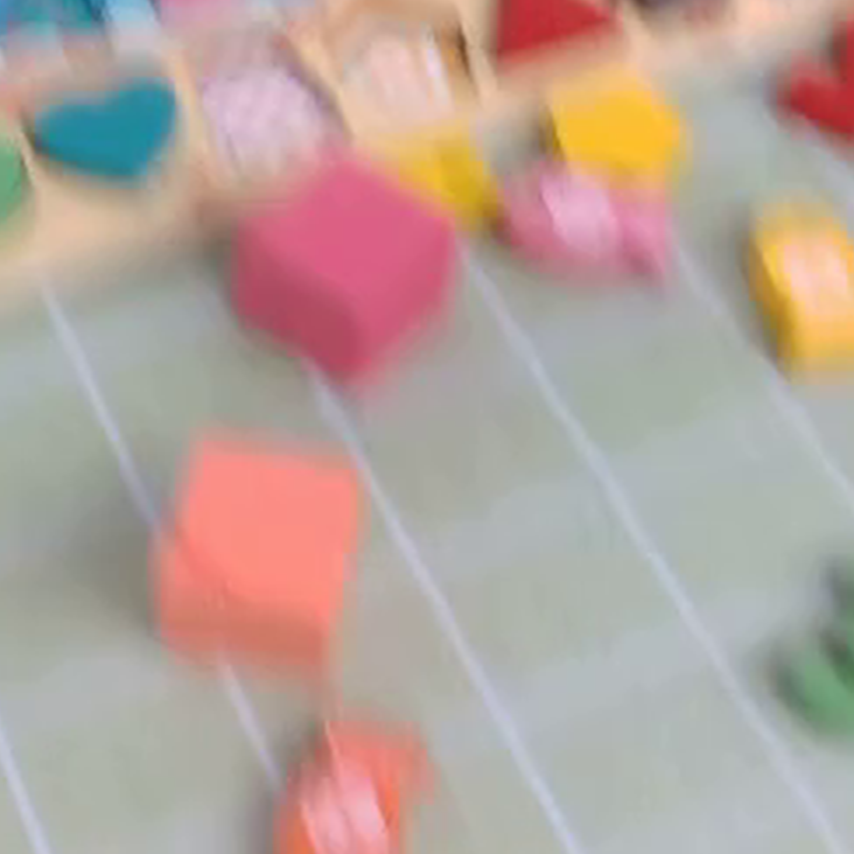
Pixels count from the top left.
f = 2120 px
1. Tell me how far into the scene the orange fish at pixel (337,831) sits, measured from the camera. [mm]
around 406 mm
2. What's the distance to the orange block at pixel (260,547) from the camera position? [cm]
around 41.4 cm
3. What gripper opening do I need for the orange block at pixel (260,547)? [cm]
around 3.7 cm
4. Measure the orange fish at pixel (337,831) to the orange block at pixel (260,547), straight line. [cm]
around 5.5 cm
